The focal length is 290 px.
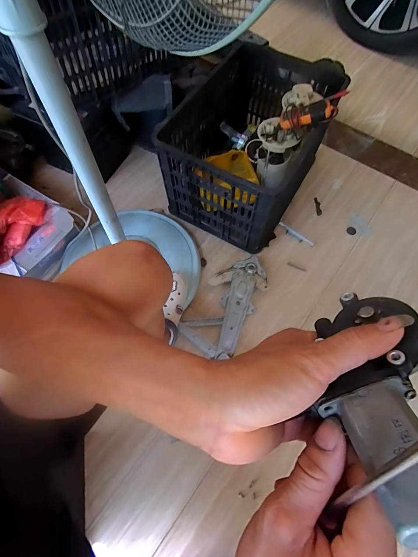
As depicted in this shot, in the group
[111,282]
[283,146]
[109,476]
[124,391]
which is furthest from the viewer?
[283,146]

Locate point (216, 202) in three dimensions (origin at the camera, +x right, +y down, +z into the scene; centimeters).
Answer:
(2.0, -20.1, 75.4)

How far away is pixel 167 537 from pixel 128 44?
1103 mm

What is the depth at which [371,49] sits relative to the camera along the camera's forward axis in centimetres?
124.1

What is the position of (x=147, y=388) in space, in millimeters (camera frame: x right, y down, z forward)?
(-41, 72, 189)

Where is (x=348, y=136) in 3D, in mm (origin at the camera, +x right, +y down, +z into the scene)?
(503, -509, 1031)

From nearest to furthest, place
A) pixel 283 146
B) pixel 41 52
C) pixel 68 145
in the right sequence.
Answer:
pixel 41 52 < pixel 68 145 < pixel 283 146

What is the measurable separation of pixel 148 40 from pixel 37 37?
0.377 ft

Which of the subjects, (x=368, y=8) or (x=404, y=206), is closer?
(x=404, y=206)

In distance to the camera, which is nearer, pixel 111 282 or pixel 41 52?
pixel 111 282

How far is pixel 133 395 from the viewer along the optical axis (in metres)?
0.19

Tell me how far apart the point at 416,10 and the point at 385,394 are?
62.18 inches

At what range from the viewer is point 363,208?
90.2 cm

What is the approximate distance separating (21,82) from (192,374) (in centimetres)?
87.2

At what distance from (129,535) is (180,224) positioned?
2.479 ft

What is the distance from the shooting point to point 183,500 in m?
0.60

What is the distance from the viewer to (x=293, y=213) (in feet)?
2.93

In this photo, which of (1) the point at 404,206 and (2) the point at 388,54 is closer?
(1) the point at 404,206

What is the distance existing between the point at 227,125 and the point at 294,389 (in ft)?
3.09

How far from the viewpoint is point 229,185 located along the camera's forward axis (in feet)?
2.12

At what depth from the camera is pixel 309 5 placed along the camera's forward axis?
1.33 metres

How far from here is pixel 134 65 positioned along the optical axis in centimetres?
76.7

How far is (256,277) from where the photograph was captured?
0.79m
